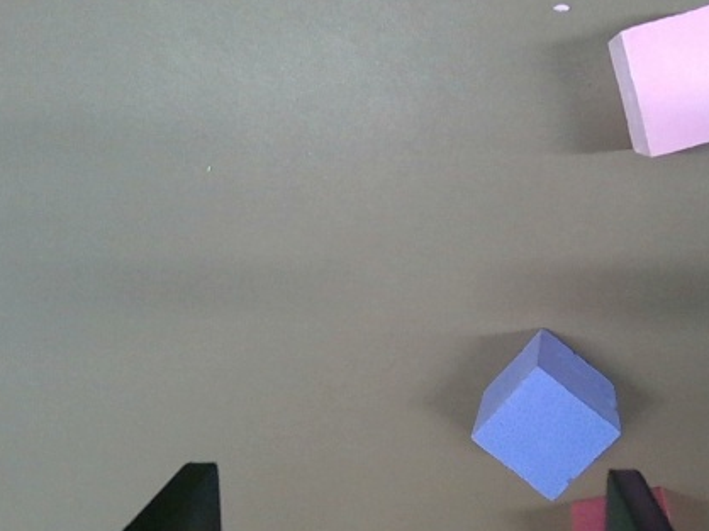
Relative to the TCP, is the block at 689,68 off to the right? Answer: Yes
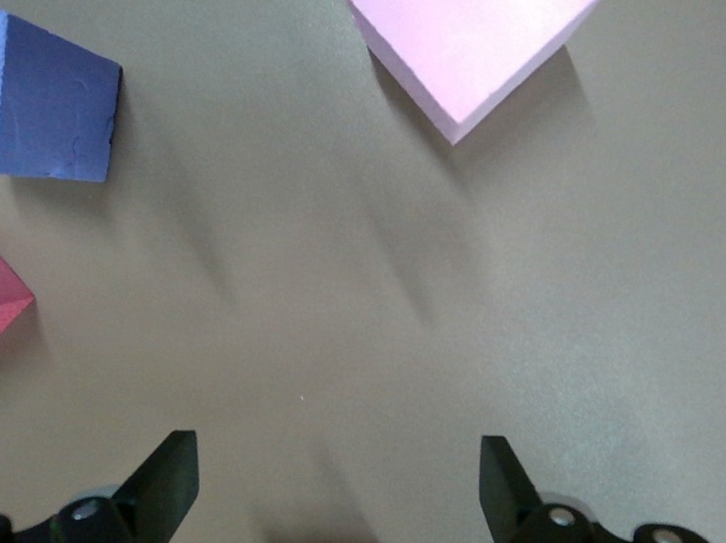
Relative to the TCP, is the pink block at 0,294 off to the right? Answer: No
